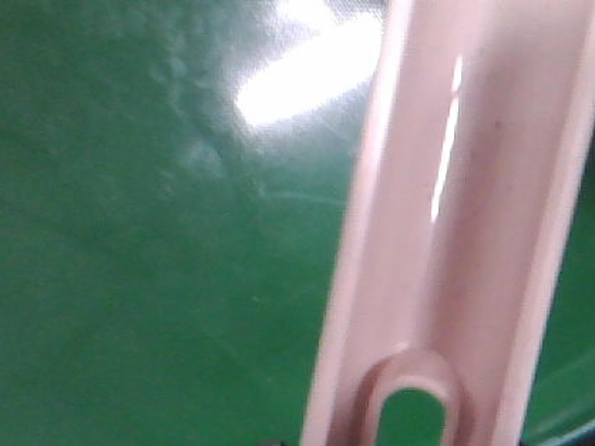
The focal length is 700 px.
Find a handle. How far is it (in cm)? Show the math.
Pixel: (487, 86)
Edges: (328, 306), (536, 356)
Size in the image = sqrt((536 - 328)^2 + (356 - 306)^2) = 214 px
Physical size ≈ 3.2 cm
Distance from the camera = focal length * physical size / size in the image = 700 * 3.2 / 214 = 10.5 cm
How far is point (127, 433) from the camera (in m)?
0.298
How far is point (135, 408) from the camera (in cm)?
28.9
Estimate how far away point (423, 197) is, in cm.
11.2
